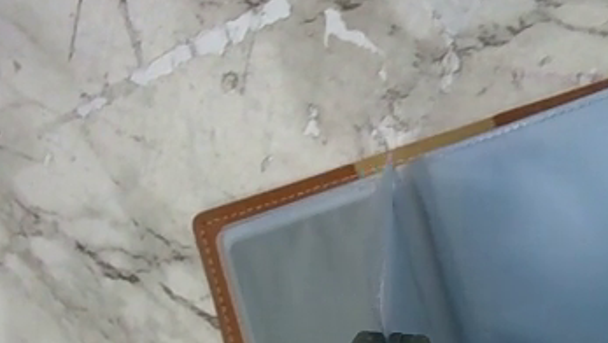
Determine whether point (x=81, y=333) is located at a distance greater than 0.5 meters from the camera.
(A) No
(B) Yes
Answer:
(A)
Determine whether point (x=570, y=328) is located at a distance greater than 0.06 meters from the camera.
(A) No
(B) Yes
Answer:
(B)
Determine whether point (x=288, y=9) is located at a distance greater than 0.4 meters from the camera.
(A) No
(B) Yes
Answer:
(A)
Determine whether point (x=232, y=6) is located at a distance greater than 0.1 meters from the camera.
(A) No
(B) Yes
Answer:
(B)
